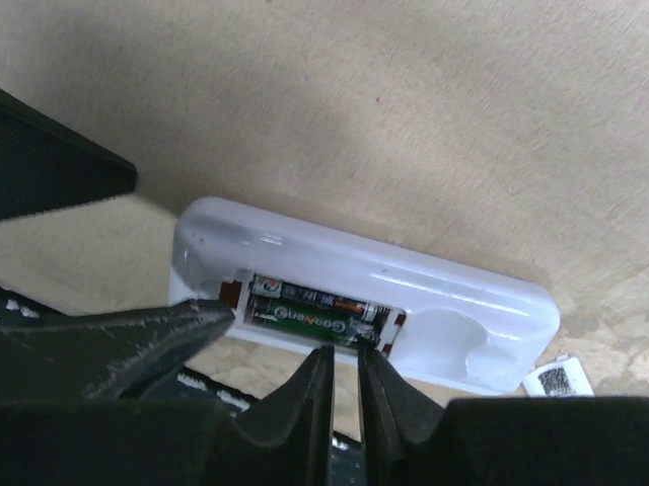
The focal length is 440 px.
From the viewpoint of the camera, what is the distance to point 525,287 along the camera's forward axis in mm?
147

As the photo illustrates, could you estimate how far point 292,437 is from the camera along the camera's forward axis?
0.065 m

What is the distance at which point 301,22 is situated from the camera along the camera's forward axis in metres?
0.117

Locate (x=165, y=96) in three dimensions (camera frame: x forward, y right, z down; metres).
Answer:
(0.131, -0.046, -0.042)

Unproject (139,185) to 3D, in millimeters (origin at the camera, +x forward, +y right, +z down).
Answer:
(147, -60, -19)

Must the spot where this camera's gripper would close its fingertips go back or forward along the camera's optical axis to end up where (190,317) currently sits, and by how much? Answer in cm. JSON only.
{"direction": "back", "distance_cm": 3.7}

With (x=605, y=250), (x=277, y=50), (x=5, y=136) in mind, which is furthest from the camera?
(x=605, y=250)

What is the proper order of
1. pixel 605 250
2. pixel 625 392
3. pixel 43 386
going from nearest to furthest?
pixel 43 386 → pixel 605 250 → pixel 625 392

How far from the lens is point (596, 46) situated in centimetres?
11.2

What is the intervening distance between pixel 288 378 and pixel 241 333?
2.25 inches

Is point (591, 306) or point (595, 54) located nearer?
point (595, 54)

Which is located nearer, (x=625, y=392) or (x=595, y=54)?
(x=595, y=54)

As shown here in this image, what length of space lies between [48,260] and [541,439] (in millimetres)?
180

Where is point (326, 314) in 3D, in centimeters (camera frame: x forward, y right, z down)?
(14.2, 0.1, 2.3)

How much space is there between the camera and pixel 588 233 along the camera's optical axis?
0.140 metres

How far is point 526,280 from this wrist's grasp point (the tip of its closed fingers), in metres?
0.066

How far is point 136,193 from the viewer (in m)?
0.149

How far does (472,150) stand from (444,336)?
0.061 metres

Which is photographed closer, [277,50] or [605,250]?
[277,50]

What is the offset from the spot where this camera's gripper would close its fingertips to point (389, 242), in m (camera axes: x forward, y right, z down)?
(0.001, 0.015, -0.028)

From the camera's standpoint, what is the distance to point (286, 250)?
0.439 feet

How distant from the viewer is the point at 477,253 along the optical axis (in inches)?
5.83

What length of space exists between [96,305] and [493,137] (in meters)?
0.157

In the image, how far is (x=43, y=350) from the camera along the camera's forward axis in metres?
0.069

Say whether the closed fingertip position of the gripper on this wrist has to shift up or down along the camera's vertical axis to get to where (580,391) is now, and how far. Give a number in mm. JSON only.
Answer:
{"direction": "down", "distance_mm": 33}

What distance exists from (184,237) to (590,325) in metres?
0.148

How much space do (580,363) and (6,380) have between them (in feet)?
0.605
